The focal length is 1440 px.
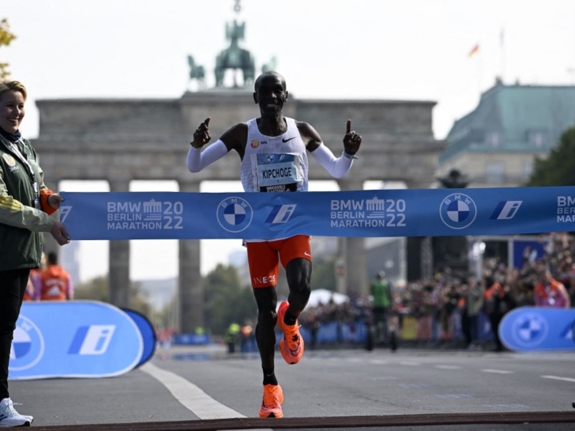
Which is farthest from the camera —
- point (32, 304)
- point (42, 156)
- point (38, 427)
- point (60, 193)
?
point (42, 156)

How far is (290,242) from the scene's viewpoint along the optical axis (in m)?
8.52

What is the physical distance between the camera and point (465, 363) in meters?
18.5

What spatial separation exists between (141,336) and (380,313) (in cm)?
1353

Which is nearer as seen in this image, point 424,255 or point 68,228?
point 68,228

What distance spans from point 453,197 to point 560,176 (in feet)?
228

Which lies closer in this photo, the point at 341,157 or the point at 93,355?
the point at 341,157

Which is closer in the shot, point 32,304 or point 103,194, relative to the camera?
point 103,194

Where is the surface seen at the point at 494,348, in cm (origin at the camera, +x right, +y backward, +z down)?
(408, -2833, 261)

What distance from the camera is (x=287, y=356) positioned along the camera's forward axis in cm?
857

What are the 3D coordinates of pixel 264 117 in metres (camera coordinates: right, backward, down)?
(-0.14, -8.53, -0.58)

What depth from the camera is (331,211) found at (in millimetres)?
8992

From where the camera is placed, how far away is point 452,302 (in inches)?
1388

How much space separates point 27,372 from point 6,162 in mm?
8029

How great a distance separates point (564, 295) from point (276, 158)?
1853 centimetres

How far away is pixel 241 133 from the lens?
8.59 metres

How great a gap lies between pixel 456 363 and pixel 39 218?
1182 cm

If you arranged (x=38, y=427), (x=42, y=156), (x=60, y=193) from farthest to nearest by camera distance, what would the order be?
1. (x=42, y=156)
2. (x=60, y=193)
3. (x=38, y=427)

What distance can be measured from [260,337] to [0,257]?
1.67 meters

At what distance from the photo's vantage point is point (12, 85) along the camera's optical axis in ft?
26.1

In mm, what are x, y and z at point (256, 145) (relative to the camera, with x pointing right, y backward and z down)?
(-181, -8523, -412)

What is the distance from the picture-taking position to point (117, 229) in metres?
8.87

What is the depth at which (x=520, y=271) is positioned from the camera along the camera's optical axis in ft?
112
